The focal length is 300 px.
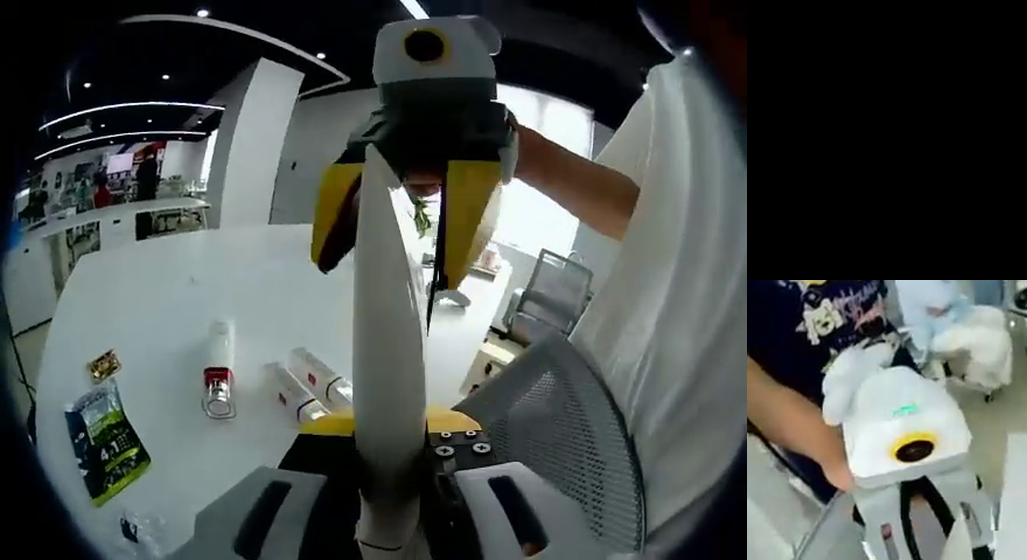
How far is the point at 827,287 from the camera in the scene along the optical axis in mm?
411

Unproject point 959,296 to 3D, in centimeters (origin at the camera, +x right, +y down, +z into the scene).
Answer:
(37.0, -71.2, 154.8)

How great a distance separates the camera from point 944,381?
201.1 cm

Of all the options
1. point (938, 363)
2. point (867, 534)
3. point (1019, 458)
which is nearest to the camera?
point (867, 534)

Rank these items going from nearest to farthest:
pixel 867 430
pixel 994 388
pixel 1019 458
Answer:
pixel 867 430, pixel 1019 458, pixel 994 388

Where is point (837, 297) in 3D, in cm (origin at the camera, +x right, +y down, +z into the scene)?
(-8.4, -18.3, 42.1)

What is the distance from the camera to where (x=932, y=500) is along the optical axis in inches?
8.00

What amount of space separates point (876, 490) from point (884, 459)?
3.7cm

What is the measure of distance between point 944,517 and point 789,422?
18.3 cm

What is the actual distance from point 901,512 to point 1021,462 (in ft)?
1.031

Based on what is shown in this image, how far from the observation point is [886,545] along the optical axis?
16.9 centimetres

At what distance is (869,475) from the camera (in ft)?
0.579

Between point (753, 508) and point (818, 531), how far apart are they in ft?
0.218

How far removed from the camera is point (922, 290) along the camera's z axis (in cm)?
147.4

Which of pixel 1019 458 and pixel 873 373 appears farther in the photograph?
pixel 1019 458

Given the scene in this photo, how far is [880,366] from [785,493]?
154mm

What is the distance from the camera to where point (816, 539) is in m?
0.247

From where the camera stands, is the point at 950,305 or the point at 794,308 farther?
the point at 950,305

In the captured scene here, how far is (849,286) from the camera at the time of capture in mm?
431

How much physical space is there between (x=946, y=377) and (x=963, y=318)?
1.806 ft

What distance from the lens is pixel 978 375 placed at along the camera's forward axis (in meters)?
1.784

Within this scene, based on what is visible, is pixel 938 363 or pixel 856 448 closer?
pixel 856 448

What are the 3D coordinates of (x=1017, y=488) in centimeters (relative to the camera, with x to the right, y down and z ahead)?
(18.7, 9.8, 39.0)
